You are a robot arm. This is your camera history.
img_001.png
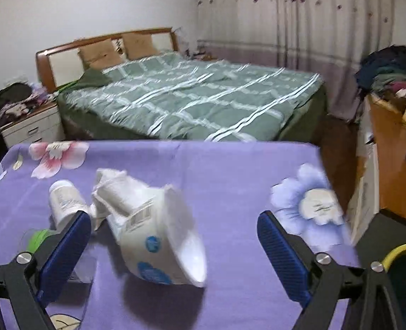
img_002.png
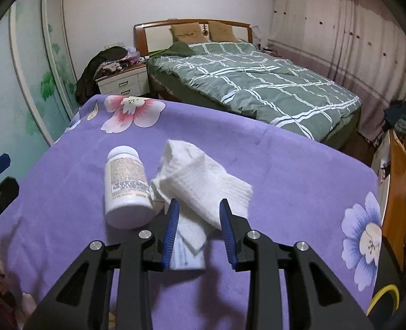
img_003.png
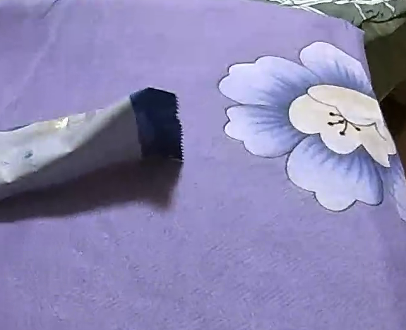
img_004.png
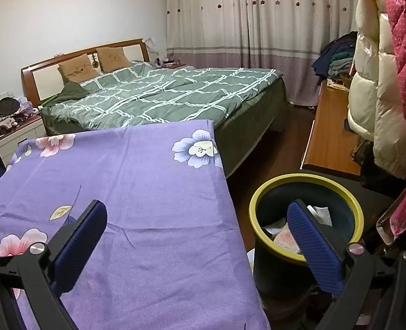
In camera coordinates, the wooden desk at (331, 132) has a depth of 0.90m.
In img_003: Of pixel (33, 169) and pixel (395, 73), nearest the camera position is pixel (33, 169).
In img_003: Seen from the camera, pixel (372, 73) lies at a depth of 1.14m.
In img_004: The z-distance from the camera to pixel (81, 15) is 1.98m.
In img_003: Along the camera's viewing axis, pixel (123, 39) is 0.25m out.
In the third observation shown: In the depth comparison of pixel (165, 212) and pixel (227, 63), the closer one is pixel (165, 212).
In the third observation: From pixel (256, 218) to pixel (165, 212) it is 0.04m.
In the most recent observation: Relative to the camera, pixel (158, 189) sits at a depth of 0.40m.
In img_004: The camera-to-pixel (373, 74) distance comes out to 0.31m.
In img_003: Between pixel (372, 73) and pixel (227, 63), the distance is 1.07m.
